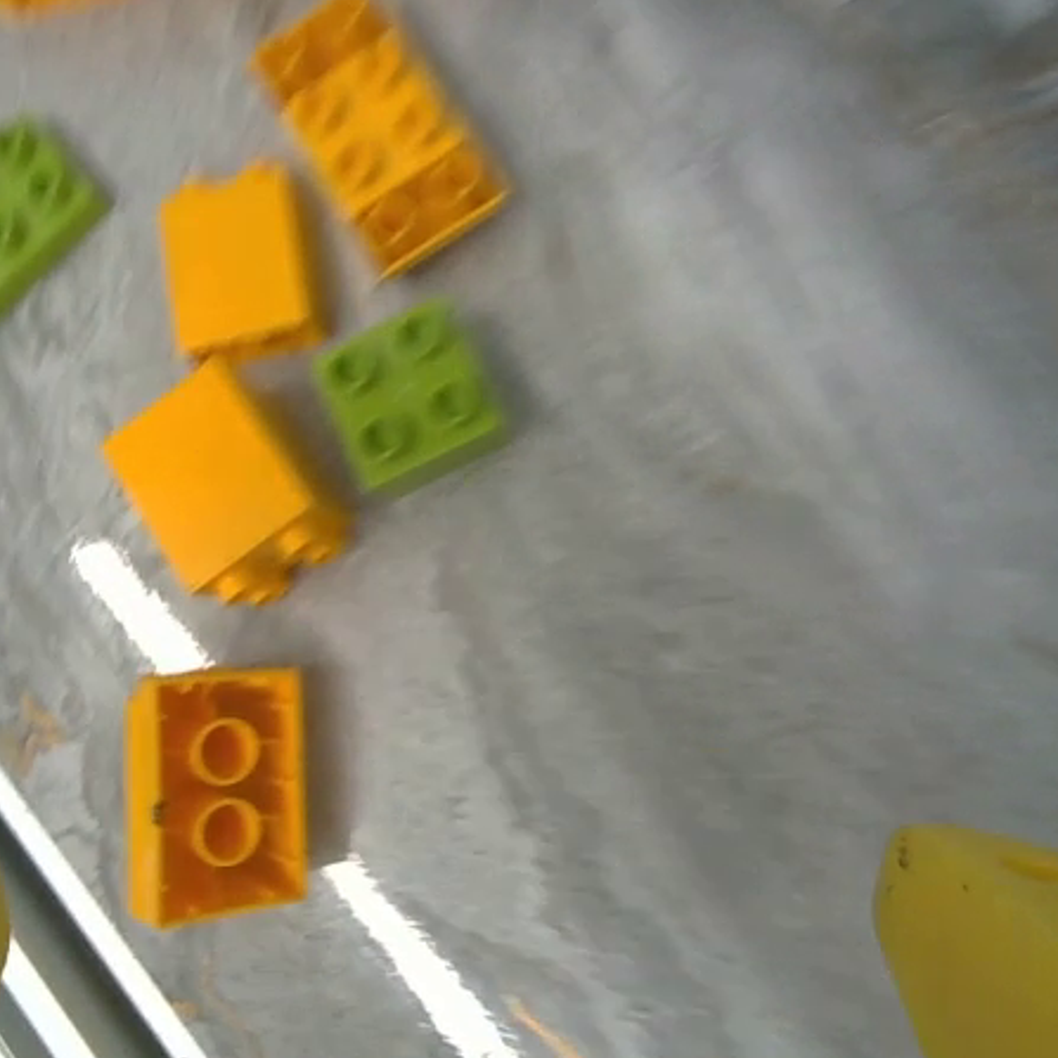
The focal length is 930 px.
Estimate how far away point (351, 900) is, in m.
0.204
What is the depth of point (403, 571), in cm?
20.9
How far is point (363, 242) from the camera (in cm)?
19.9
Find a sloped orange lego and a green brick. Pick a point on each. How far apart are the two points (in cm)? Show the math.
Sloped orange lego: at (403, 164), depth ≈ 19.9 cm
Green brick: at (13, 211), depth ≈ 22.8 cm
Difference across the image ≈ 9.8 cm
Depth difference = 22.8 - 19.9 = 2.9 cm
Straight-line distance = √(difference across the image² + depth difference²) = √(9.8² + 2.9²) = 10.2 cm
